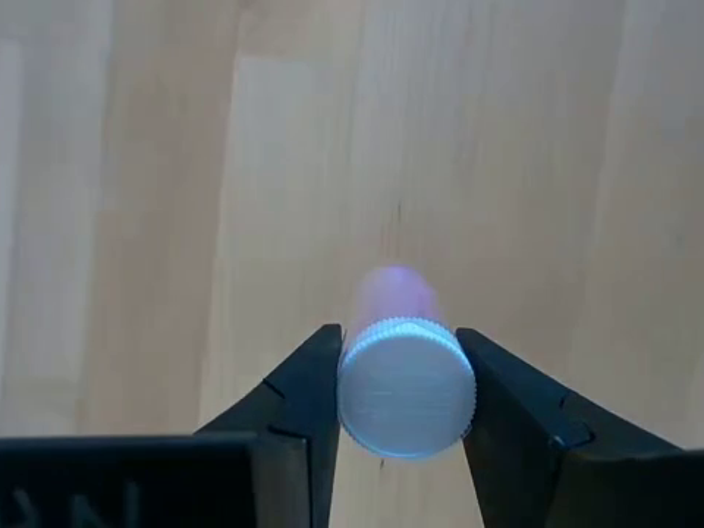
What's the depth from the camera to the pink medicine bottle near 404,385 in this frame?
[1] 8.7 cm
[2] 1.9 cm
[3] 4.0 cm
1
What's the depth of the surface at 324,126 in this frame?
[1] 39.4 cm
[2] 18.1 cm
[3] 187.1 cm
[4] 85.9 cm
2
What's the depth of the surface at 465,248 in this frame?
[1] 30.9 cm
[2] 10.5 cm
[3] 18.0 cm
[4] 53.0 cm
3
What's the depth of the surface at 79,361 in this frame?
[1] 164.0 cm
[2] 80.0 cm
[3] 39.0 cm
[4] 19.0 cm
4
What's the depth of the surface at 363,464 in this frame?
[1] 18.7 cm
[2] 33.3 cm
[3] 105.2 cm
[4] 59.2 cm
1
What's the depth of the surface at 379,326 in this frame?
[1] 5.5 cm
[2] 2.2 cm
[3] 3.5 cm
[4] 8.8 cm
4
